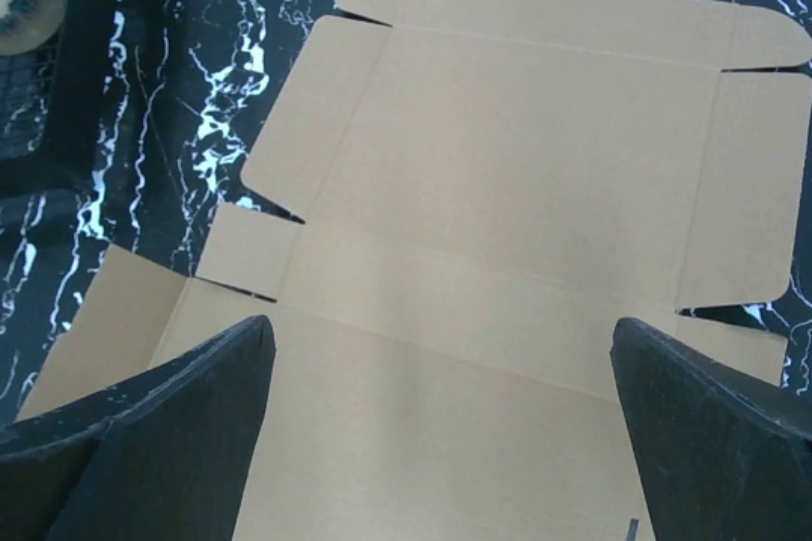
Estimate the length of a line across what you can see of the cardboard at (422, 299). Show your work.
Real span ≈ 41.1 cm
Edges: (105, 266), (778, 338)
Apparent span = √((778 - 105)² + (338 - 266)²) = 677 px
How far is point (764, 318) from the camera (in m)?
0.349
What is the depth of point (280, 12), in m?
0.503
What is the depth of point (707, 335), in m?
0.350
